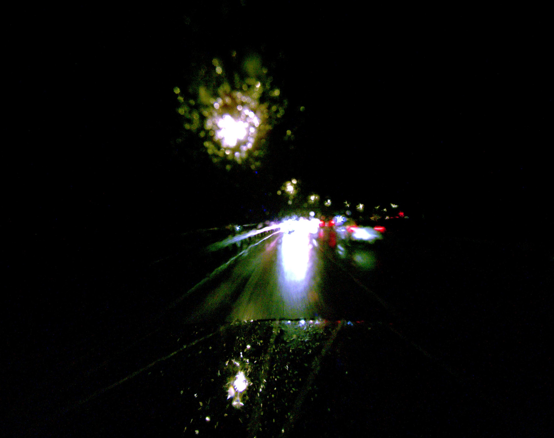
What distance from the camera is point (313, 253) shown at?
30.4ft

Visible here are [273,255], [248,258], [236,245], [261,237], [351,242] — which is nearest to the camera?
[248,258]

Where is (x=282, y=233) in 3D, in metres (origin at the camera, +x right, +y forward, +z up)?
(0.56, 22.45, -1.39)

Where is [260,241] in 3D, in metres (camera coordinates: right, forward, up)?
(-1.36, 14.53, -1.54)

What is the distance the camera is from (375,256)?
897cm

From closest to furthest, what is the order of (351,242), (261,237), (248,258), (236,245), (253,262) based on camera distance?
(253,262)
(248,258)
(351,242)
(236,245)
(261,237)

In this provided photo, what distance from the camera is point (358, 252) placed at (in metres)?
9.29

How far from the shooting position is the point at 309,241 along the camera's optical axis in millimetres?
13889

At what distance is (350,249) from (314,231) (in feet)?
41.7

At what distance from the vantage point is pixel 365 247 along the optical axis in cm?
898

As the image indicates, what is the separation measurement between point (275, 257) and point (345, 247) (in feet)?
14.8

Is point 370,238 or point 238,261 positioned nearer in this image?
point 238,261

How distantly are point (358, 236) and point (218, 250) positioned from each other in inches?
250

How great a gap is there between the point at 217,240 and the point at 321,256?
9.26m

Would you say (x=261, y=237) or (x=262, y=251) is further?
(x=261, y=237)

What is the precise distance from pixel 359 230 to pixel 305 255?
9.28ft

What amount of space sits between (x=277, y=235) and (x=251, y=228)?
601 centimetres

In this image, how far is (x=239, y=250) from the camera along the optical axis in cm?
1031

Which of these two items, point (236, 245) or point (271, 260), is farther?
point (236, 245)

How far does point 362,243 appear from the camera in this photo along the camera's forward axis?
9.12 meters

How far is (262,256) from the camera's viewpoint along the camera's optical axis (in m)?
9.05

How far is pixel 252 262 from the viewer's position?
778cm

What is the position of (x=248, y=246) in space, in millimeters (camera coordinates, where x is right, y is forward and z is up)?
(-1834, 11983, -1541)
